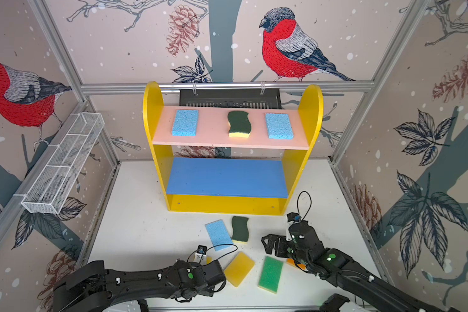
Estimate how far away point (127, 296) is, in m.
0.46
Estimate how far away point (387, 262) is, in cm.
90.6
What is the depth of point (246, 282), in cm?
83.6
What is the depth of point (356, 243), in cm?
93.4
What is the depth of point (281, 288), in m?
0.83
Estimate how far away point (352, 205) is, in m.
1.10
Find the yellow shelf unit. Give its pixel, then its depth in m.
(239, 184), 0.950 m
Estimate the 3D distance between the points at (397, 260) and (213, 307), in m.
0.70
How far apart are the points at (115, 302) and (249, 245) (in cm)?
58.8
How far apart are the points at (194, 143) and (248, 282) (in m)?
0.54
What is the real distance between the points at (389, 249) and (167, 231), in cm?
88.7
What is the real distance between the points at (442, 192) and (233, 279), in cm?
69.6
